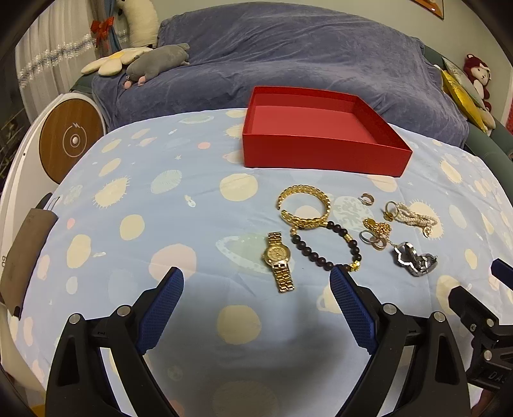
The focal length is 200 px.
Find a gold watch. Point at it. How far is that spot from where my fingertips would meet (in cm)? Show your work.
Where the fingertips would meet: at (257, 267), depth ≈ 13.1 cm
Gold watch: at (276, 255), depth ≈ 16.7 cm
Forward = object depth − fingertip depth = 16.7 − 13.1 = 3.6 cm
Right of the fingertips ≈ 1.6 cm
Down from the fingertips ≈ -0.1 cm
Total distance = √(forward² + right² + down²) = √(3.6² + 1.6² + (-0.1)²) = 3.9 cm
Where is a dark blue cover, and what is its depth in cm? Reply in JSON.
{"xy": [244, 45], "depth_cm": 88.0}
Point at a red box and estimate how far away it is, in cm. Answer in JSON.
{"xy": [292, 128], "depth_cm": 33.1}
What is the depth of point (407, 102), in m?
0.646
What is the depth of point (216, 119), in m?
0.364
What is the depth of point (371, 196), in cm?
22.0
